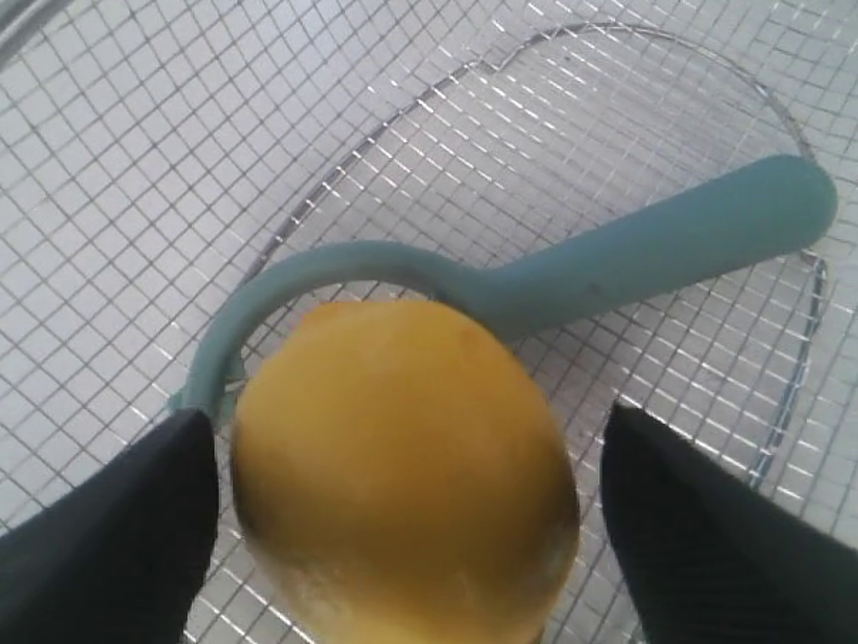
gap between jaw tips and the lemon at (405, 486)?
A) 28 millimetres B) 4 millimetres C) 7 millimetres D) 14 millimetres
A
